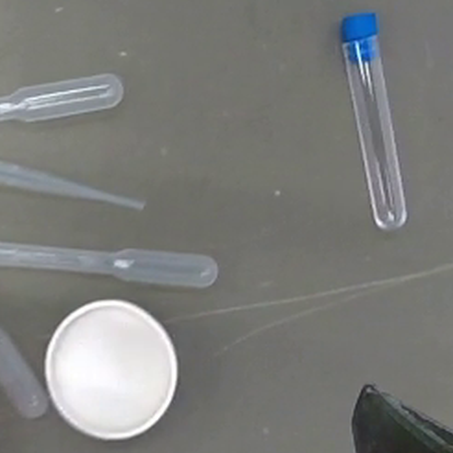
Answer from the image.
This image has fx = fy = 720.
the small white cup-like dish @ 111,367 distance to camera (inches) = 11.1
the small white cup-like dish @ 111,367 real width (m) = 0.051
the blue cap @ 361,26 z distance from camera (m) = 0.273
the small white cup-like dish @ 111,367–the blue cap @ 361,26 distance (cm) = 16.2
